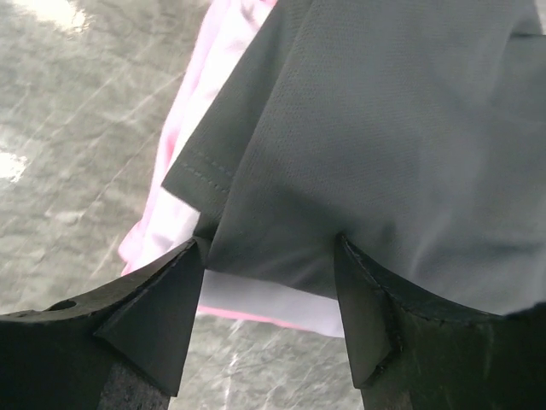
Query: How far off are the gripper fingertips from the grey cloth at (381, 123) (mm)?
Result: 72
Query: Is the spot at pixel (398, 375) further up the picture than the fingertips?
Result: no
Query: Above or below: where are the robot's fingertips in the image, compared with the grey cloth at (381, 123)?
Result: below
